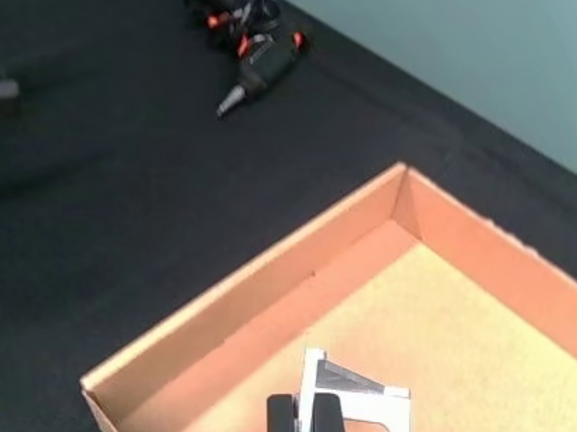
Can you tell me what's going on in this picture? An open, shallow cardboard box sits on a dark surface, with a silvery-white angular piece at the dark gripper tips over its floor. Near the top, a dark tool-like object with a pale pointed tip and orange accents lies outside the box. A pale blue-green surface fills the upper right corner.
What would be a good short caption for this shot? Gripper over an open cardboard box
Could you tell me how far apart point (116, 47) and the box floor at (487, 417) really are, in millimeters? 364mm
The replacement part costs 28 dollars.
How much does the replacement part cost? The replacement part costs 28 dollars.
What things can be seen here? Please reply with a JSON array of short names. ["open cardboard box", "silvery-white angular piece", "dark gripper tips", "dark tool-like object with orange accents", "dark surface", "pale blue-green surface"]
